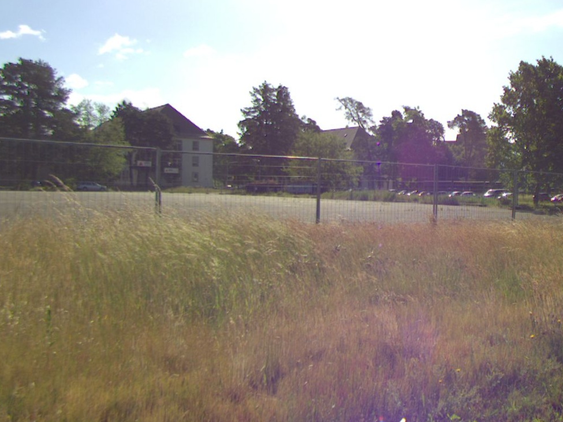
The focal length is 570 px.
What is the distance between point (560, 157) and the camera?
41.3m

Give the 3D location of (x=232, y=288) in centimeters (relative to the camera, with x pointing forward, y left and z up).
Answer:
(589, 45, -74)

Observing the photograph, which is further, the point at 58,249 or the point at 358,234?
the point at 358,234

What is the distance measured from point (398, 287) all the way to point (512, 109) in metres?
41.6

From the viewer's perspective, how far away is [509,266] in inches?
293

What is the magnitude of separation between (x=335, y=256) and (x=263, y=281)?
1658 mm

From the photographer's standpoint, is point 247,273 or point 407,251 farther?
point 407,251

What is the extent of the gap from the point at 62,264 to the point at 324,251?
2991 mm

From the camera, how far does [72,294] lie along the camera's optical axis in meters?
5.22

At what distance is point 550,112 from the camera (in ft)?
134

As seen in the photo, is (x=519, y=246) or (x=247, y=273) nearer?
(x=247, y=273)

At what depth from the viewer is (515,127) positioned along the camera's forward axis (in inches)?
1705

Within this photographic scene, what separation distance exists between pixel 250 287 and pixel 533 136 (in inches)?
1621

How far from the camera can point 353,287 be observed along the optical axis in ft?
21.4

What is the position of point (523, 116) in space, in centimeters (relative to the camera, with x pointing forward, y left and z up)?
(4076, -1819, 686)

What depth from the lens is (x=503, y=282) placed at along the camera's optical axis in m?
6.59

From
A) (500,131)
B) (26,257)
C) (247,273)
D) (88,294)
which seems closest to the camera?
(88,294)

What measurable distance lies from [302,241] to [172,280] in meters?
2.49

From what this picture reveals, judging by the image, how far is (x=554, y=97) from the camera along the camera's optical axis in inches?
1533

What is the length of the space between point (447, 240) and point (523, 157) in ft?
120

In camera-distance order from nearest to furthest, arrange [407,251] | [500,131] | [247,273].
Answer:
[247,273]
[407,251]
[500,131]

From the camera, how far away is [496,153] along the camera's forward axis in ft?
146

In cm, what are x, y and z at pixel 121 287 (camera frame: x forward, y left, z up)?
(528, 135, -64)
